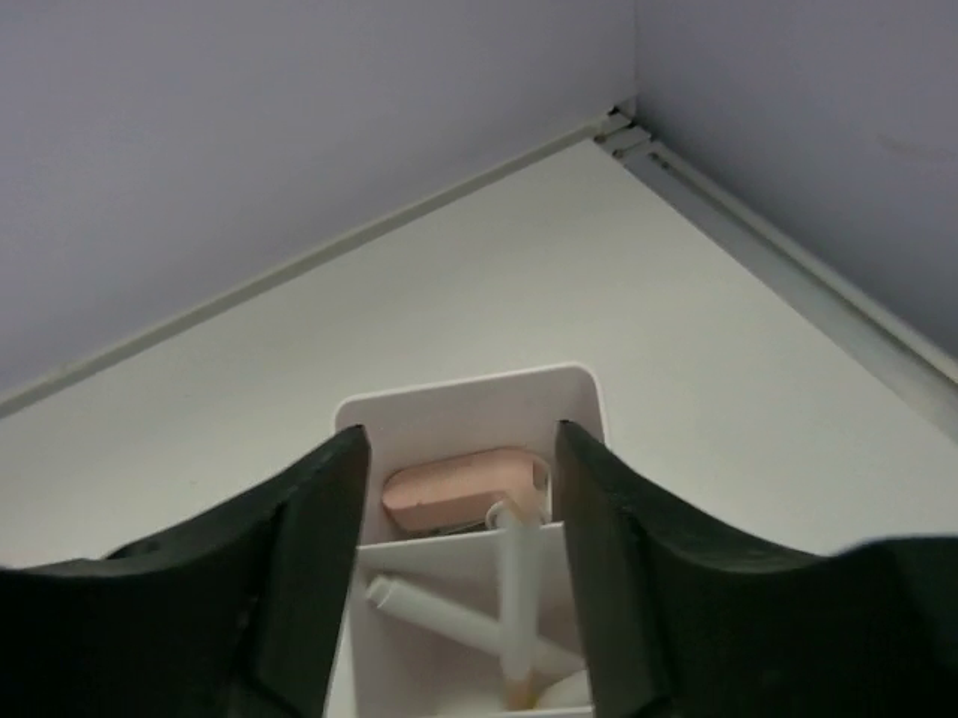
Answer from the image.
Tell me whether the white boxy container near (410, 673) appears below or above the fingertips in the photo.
below
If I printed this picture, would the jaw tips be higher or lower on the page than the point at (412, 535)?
higher
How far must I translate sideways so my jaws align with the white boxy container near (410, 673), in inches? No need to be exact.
left 1
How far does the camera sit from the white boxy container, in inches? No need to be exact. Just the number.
9
